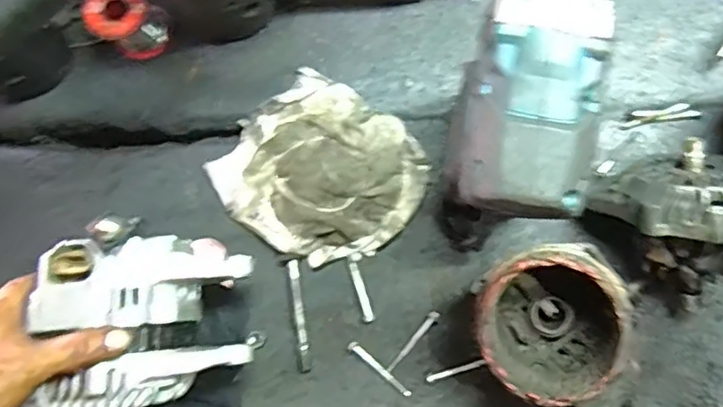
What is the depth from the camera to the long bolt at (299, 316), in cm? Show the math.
Opposite edges: (292, 259), (305, 373)
Real size parallel to the image plane ≈ 10.2 cm
Size in the image = √((305 - 292)² + (373 - 259)²) = 115 px
Focal length ≈ 600 px
Depth = focal length × real size / size in the image = 600 × 10.2 / 115 = 53.2 cm
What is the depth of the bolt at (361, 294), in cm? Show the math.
Opposite edges: (352, 258), (369, 323)
Real size parallel to the image plane ≈ 6.0 cm
Size in the image = √((369 - 352)² + (323 - 258)²) = 67 px
Depth = focal length × real size / size in the image = 600 × 6.0 / 67 = 53.7 cm
